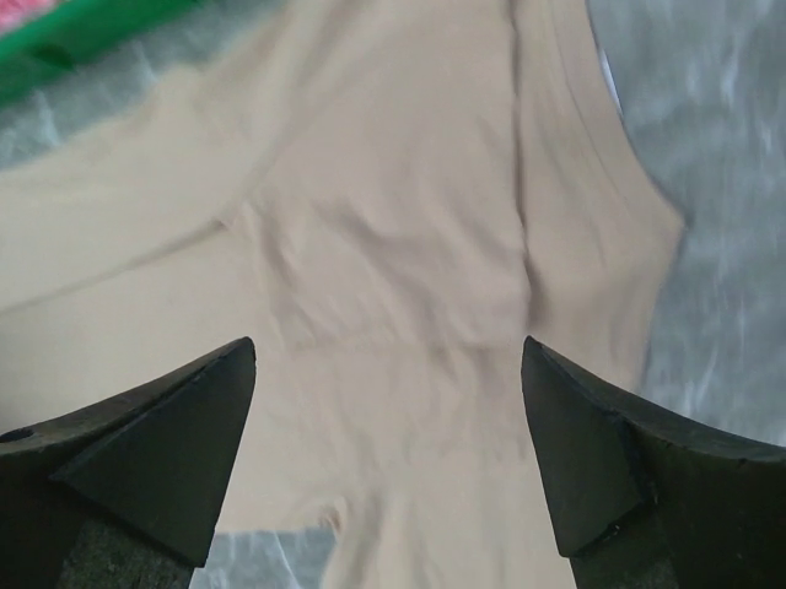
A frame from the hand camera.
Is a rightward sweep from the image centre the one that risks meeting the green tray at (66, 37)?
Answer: no
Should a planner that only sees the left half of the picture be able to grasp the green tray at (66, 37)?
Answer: yes
